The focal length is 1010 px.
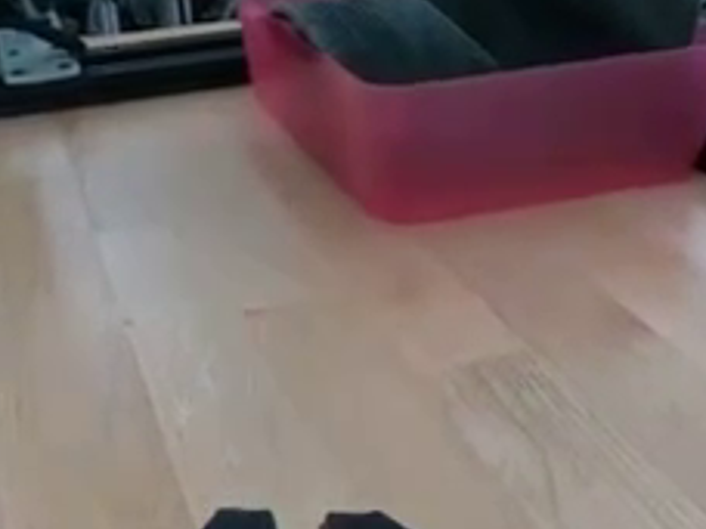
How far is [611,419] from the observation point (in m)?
0.35

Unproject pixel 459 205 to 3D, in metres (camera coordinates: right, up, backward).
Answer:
(0.048, 0.026, -0.495)

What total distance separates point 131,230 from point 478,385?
20.0cm

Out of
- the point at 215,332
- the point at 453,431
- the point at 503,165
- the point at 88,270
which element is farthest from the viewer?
the point at 503,165

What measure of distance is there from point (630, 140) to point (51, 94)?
0.35 m

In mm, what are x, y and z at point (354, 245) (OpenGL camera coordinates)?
(-1, 8, -467)

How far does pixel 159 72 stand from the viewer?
0.67 meters

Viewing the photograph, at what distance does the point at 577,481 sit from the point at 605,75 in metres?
0.23

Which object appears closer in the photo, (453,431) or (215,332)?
(453,431)

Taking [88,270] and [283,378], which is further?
[88,270]

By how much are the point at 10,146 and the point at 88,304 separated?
222 millimetres

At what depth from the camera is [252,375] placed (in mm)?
367

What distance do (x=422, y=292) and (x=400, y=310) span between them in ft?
0.06

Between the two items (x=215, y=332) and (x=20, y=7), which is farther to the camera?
(x=20, y=7)

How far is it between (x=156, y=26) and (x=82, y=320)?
6.247ft

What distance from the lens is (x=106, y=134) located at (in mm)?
614

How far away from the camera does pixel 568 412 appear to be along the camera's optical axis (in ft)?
1.14

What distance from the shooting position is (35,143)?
0.60m

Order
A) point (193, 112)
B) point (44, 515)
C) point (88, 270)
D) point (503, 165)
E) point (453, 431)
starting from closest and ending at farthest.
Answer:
point (44, 515) < point (453, 431) < point (88, 270) < point (503, 165) < point (193, 112)

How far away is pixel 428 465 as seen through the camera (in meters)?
0.32

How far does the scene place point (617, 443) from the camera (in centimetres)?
33.4

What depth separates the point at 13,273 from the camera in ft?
1.44

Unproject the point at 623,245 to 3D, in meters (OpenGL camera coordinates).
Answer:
(0.115, 0.007, -0.467)
